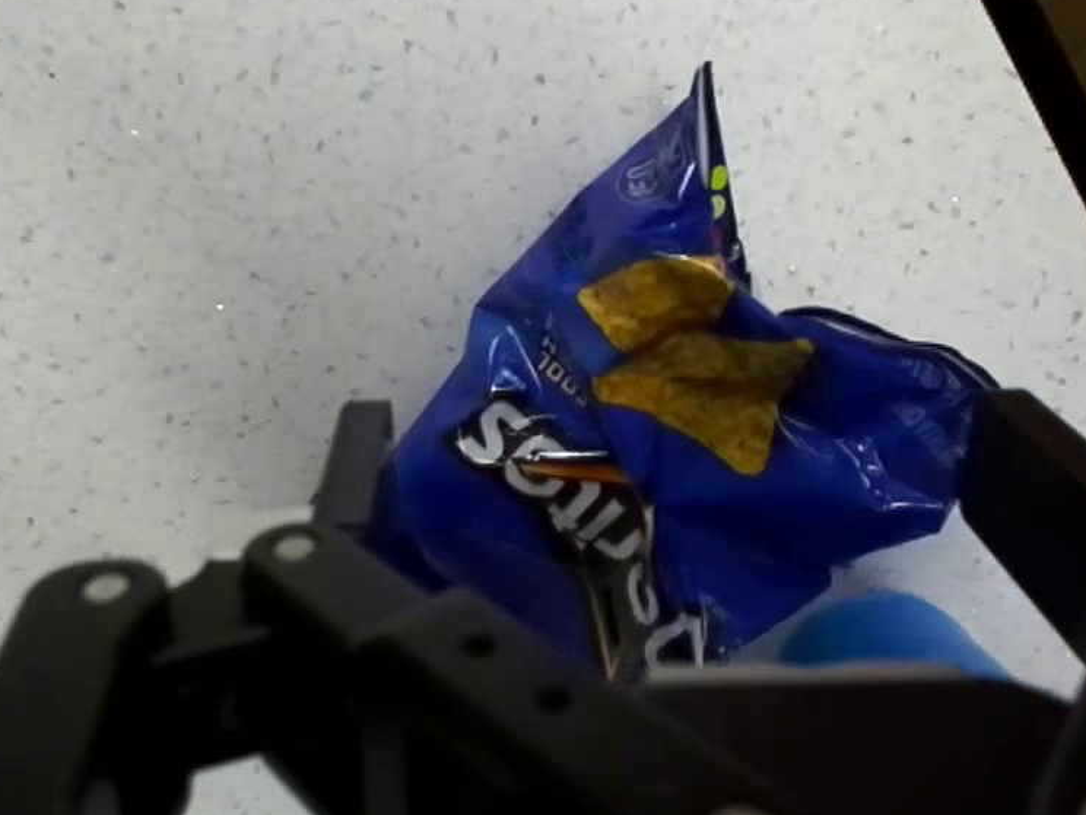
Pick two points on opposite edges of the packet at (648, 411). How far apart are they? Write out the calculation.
True span ≈ 10.9 cm
Edges: (506, 273), (826, 584)
Span in pixels = √((826 - 506)² + (584 - 273)²) = 446 px
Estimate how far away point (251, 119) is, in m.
0.26
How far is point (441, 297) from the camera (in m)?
0.27
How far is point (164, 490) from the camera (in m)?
0.29
